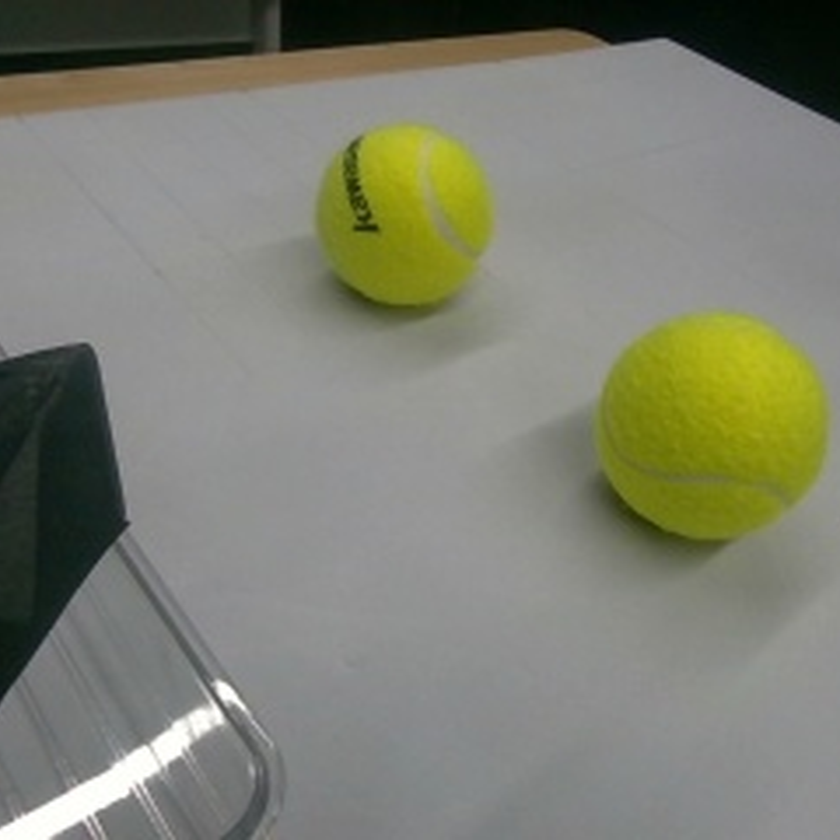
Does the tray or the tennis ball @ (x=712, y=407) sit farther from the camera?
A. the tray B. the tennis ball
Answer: B. the tennis ball
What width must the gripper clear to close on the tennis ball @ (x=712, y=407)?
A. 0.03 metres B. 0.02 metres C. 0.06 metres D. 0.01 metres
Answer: C. 0.06 metres
